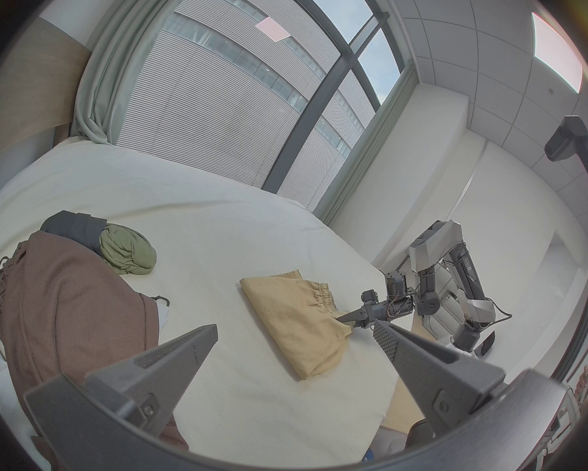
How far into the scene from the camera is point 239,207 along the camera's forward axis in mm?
788

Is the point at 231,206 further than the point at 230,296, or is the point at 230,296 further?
the point at 231,206

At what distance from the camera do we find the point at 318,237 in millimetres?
1065

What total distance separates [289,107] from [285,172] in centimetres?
60.0

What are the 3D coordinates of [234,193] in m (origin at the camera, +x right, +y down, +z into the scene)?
(-0.346, -0.247, 0.947)

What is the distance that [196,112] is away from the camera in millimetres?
900

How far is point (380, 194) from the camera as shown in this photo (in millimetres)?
1991

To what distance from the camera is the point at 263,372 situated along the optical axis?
9.00 inches

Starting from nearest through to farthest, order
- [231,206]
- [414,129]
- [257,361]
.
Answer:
[257,361] → [231,206] → [414,129]

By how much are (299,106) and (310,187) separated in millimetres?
868

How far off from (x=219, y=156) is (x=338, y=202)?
1.500 m

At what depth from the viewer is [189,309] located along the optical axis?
25.7 centimetres

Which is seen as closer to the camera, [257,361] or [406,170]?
[257,361]

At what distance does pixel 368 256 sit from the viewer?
2048 mm

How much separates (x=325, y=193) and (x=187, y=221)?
5.822 feet

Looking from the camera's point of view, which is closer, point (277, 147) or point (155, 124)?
point (155, 124)

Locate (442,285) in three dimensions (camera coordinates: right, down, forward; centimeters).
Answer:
(202.0, 65.7, 177.9)

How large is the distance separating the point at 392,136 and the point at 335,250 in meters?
1.980

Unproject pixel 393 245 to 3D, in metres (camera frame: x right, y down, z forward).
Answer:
(1.413, 0.136, 2.195)

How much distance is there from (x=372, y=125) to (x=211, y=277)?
225.0 centimetres

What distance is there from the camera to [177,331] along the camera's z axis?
0.211m

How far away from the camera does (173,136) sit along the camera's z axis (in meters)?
0.894

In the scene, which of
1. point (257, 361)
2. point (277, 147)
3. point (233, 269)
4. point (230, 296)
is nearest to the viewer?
point (257, 361)
